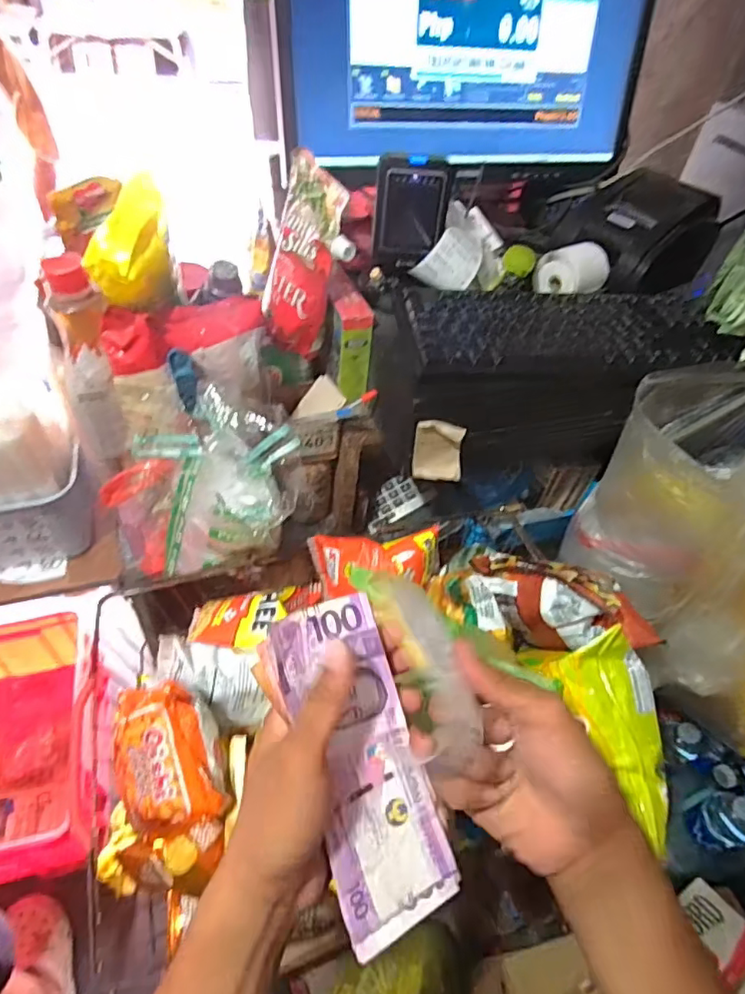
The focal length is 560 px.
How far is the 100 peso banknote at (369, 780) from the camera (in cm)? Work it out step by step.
Edges: (309, 607), (410, 930)
Actual size ~ 18.2 cm
Apparent size = sqrt((410 - 309)**2 + (930 - 607)**2) = 338 px
Distance from the camera = focal length * actual size / apparent size = 560 * 18.2 / 338 = 30.2 cm
